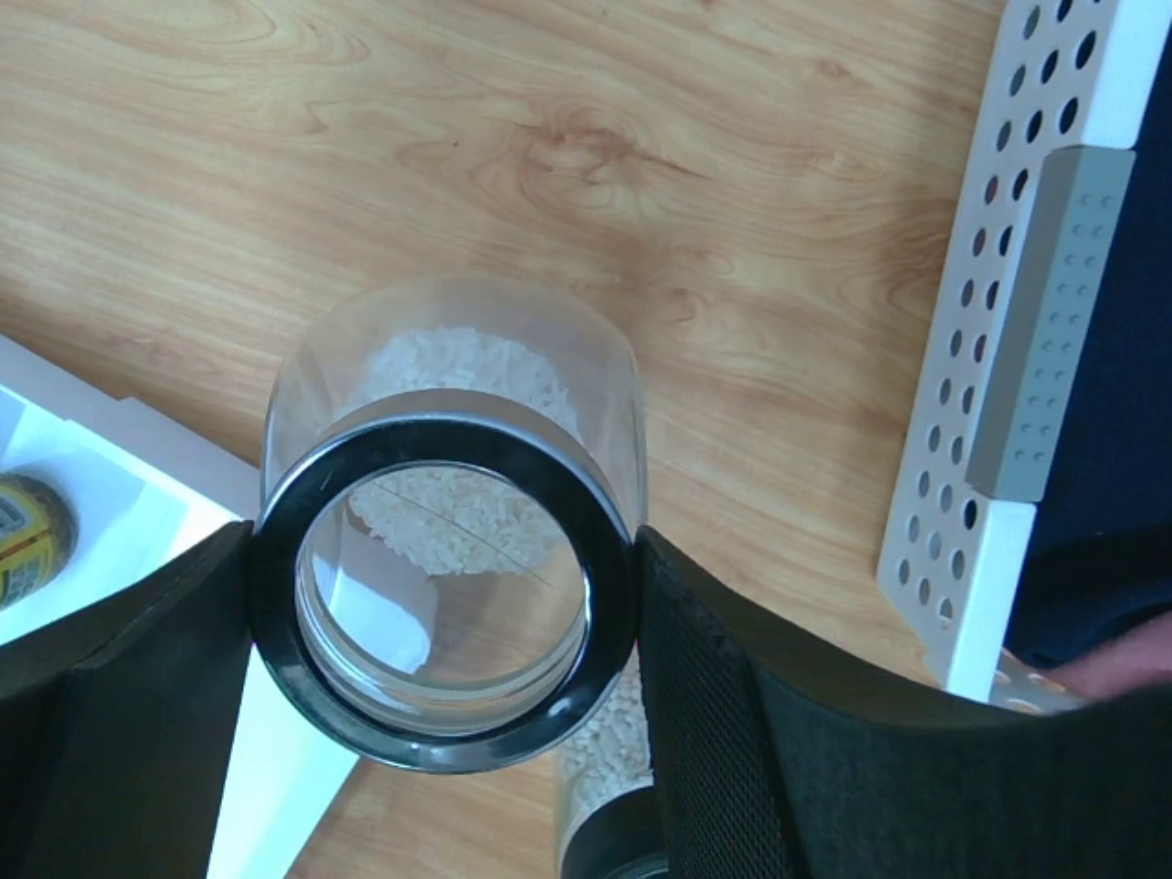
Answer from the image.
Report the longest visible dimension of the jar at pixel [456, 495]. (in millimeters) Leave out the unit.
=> 100
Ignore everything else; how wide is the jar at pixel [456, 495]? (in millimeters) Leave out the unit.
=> 60
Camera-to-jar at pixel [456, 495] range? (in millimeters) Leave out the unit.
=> 135
